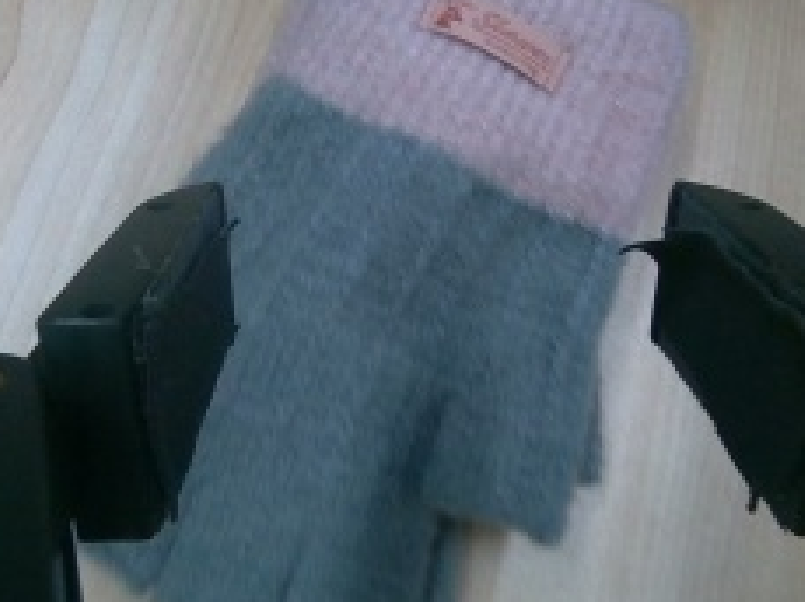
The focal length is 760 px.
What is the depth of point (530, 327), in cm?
15.6
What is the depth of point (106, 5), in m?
0.198
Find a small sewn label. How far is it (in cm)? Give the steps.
Location: (470, 19)
Endpoints: (430, 1), (564, 70)
Size in the image = √((564 − 430)² + (70 − 1)²) = 151 px
Real size ≈ 3.2 cm
Depth = focal length × real size ÷ size in the image = 760 × 3.2 ÷ 151 = 16.1 cm
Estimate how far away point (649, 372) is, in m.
0.177
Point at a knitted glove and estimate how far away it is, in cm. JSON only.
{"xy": [435, 159], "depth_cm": 15.6}
